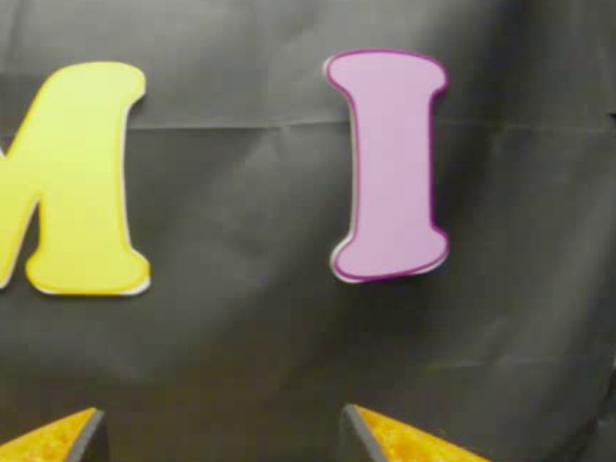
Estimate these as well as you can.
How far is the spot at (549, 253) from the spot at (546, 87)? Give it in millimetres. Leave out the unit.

255

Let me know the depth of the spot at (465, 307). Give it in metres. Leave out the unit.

0.567

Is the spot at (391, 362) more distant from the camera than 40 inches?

no

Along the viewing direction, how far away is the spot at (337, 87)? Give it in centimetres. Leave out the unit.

48.8

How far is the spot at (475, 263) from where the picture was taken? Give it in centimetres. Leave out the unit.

55.9

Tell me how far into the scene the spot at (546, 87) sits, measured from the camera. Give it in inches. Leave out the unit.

21.6

